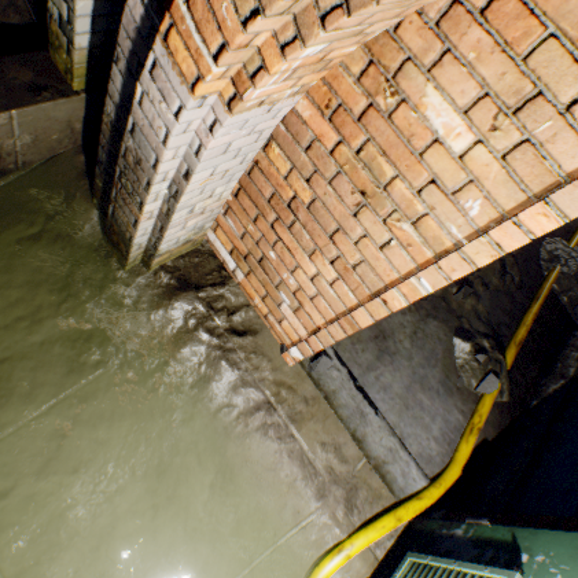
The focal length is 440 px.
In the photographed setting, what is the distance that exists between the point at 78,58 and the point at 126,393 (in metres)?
1.74

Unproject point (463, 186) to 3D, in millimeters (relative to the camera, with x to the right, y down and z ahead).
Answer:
(539, -326, 1360)

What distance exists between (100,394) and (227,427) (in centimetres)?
70

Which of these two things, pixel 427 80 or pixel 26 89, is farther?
pixel 26 89

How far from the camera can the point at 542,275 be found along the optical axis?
13.4ft

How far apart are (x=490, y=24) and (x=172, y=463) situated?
2.35 m

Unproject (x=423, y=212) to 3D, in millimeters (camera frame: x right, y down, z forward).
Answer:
(459, -271, 1506)

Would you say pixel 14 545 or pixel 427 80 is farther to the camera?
pixel 14 545

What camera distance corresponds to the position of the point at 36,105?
206cm

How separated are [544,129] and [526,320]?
113 inches

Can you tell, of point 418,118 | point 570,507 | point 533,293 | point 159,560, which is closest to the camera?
point 418,118

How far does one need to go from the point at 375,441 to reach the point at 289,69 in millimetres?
2183

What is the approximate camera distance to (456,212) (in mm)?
1421

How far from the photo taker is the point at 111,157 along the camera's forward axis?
201 cm

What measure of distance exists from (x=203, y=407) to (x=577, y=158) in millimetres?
2033

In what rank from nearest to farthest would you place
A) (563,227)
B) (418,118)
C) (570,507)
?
(418,118)
(570,507)
(563,227)

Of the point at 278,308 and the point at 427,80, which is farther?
the point at 278,308

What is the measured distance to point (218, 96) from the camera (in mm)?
1324

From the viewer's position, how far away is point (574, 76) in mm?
1026

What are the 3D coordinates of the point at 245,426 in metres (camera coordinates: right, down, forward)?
(-0.24, 0.72, 2.44)

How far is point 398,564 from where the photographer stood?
228 cm

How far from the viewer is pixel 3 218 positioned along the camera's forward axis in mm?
2456
